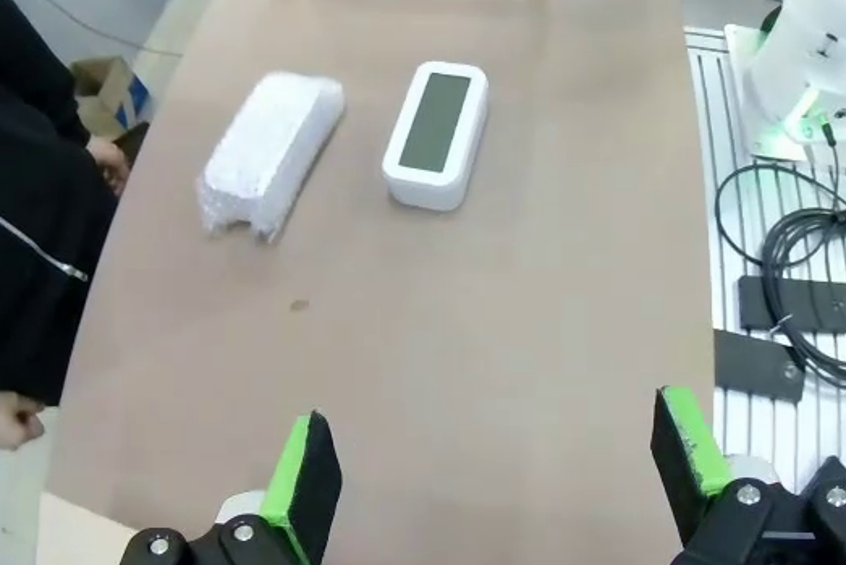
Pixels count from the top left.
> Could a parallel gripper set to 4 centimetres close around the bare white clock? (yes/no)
No
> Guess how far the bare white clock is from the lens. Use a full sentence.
In this image, the depth of the bare white clock is roughly 50.9 centimetres.
